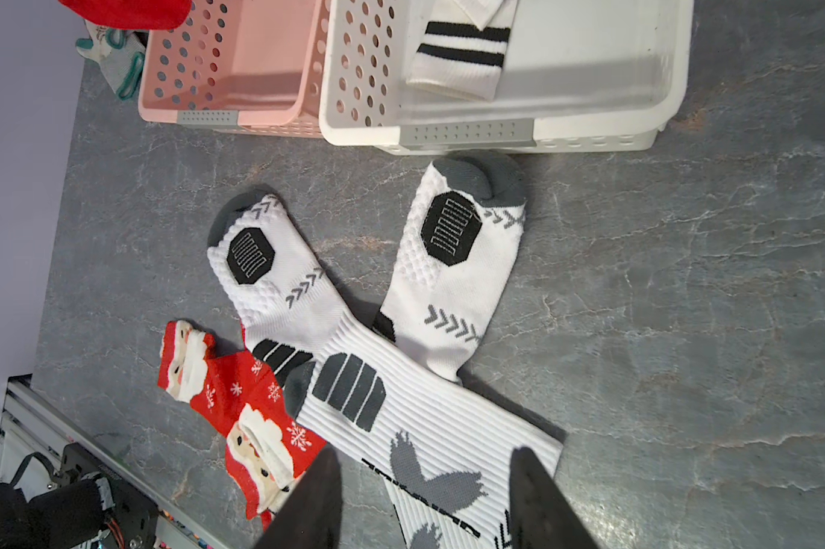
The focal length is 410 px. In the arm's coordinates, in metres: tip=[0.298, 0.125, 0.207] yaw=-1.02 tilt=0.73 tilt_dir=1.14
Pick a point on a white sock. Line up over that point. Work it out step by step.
White sock: pixel (464, 220)
Going straight down, the gripper lands at: (554, 360)
Offset right in the image ~ -0.060 m
Offset up in the image ~ 0.092 m
Image right, in the arm's axes = (cos(yaw), sin(yaw)) = (cos(-1.02), sin(-1.02)) = (0.523, -0.852)
Image up, in the arm's axes = (-sin(yaw), cos(yaw)) = (0.852, 0.523)
Move = offset right * image right + offset up * image up = -0.060 * (0.523, -0.852) + 0.092 * (0.852, 0.523) = (0.047, 0.099) m
Goal = tip + move = (0.298, 0.125) + (0.047, 0.099) = (0.345, 0.224) m
Distance to move = sqrt(0.047**2 + 0.099**2) = 0.110 m
Lined up before the move (within 0.02 m)? 0.110 >= 0.02, so no
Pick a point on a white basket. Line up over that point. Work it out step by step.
White basket: pixel (593, 84)
Going straight down, the gripper lands at: (554, 360)
Offset right in the image ~ 0.031 m
Offset up in the image ~ 0.171 m
Image right, in the arm's axes = (cos(yaw), sin(yaw)) = (cos(-1.02), sin(-1.02)) = (0.523, -0.852)
Image up, in the arm's axes = (-sin(yaw), cos(yaw)) = (0.852, 0.523)
Move = offset right * image right + offset up * image up = 0.031 * (0.523, -0.852) + 0.171 * (0.852, 0.523) = (0.162, 0.063) m
Goal = tip + move = (0.298, 0.125) + (0.162, 0.063) = (0.460, 0.188) m
Distance to move = sqrt(0.162**2 + 0.063**2) = 0.174 m
Lined up before the move (within 0.02 m)? 0.174 >= 0.02, so no
